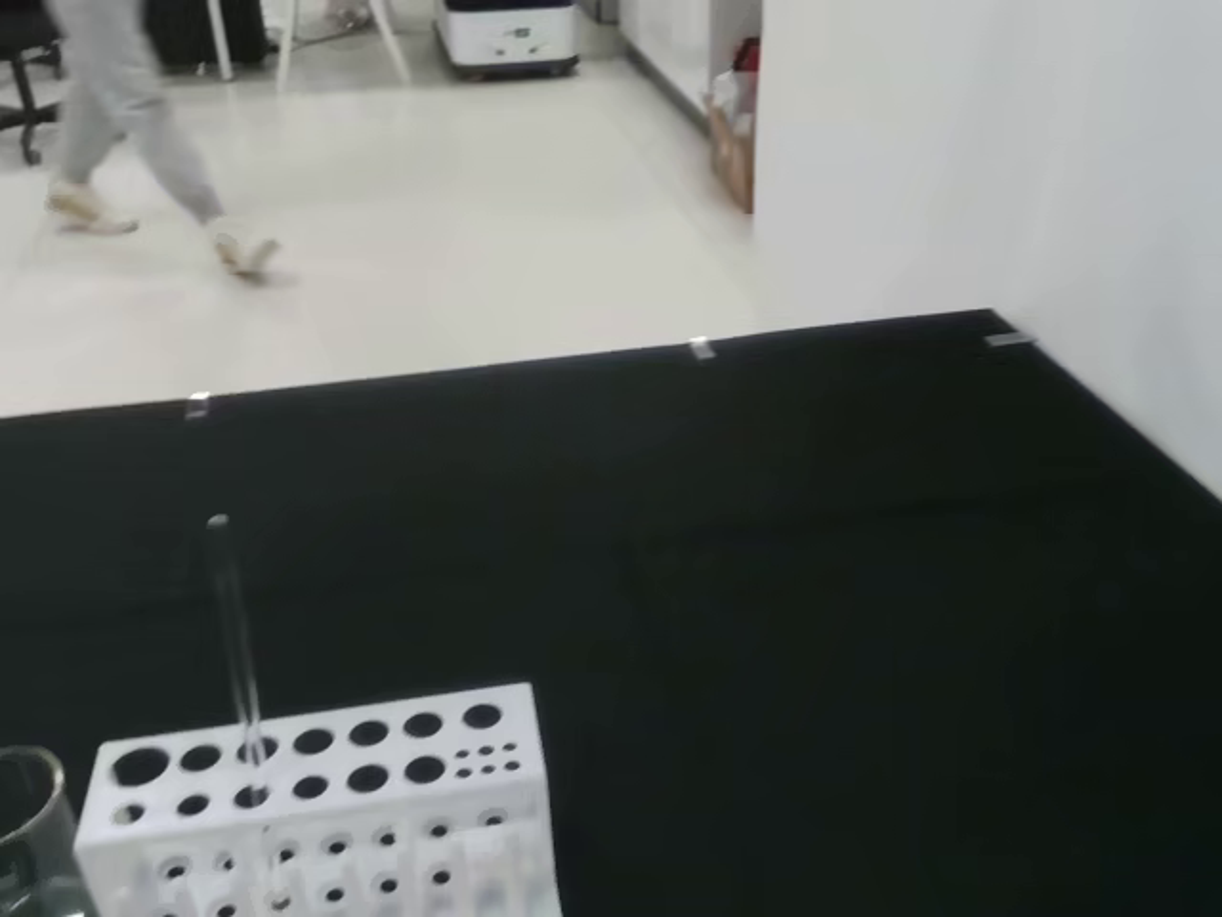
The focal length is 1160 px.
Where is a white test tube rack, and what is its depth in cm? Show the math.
Location: (316, 803)
Edges: (76, 841), (546, 798)
Apparent size = sqrt((546 - 76)**2 + (841 - 798)**2) = 472 px
Physical size ~ 22.5 cm
Depth = focal length * physical size / apparent size = 1160 * 22.5 / 472 = 55.3 cm
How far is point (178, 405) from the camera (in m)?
1.13
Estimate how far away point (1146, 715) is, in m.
0.75
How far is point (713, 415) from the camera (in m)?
1.10
